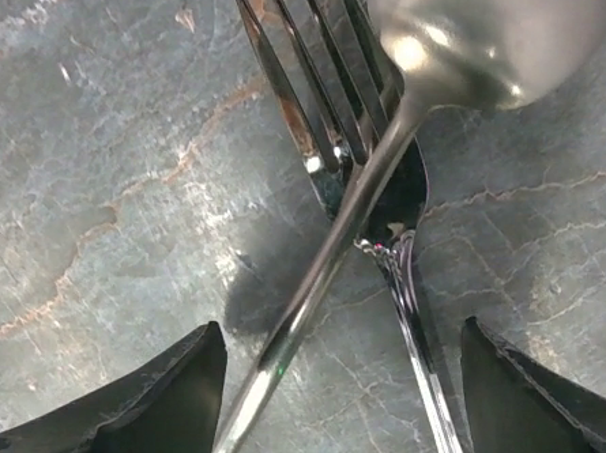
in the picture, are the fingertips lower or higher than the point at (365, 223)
Lower
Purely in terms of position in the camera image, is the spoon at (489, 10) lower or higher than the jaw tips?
Higher
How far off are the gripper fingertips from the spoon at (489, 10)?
Approx. 82 millimeters
